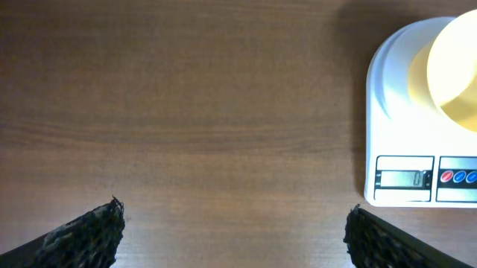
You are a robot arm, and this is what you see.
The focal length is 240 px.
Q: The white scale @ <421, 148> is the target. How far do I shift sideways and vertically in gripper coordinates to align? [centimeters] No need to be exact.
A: Right by 21 cm, down by 7 cm
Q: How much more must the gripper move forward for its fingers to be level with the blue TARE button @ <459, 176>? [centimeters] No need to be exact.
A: 16 cm
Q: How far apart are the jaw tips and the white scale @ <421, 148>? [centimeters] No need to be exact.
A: 28 cm
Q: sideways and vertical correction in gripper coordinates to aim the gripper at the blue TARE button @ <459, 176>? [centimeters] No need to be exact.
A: Right by 26 cm, down by 10 cm
